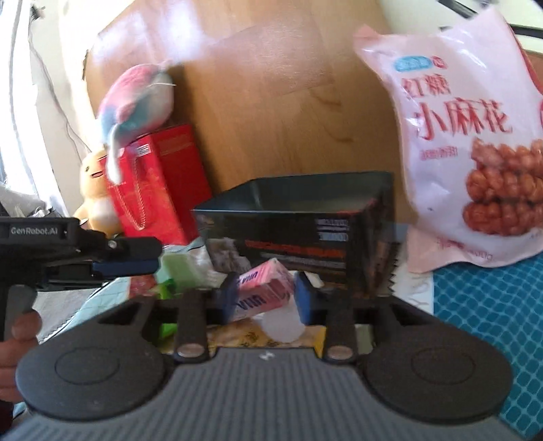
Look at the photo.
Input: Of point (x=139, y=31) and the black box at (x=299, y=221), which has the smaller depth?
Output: black box at (x=299, y=221)
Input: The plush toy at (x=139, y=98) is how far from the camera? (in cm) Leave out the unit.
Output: 32.3
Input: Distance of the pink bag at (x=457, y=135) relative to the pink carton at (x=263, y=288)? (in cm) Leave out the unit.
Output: 18.8
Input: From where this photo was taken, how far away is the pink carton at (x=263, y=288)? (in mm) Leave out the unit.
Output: 151
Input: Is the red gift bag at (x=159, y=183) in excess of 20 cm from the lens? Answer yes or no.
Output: yes
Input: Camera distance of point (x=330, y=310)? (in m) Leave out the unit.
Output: 0.079
